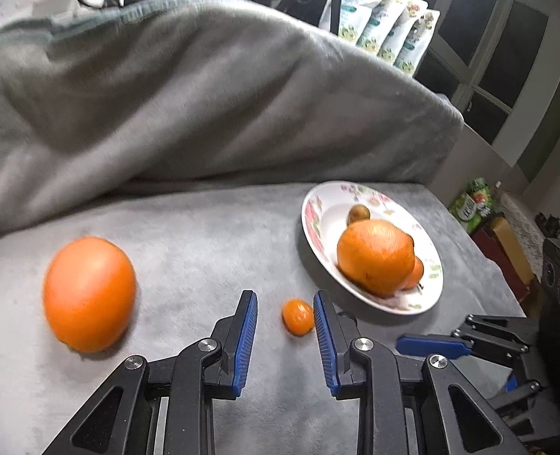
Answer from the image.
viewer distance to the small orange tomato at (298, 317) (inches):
6.8
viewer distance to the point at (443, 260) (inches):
12.2
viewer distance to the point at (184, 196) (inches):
9.7
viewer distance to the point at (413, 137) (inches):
14.2
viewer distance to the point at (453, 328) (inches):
8.6
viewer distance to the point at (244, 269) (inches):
8.1
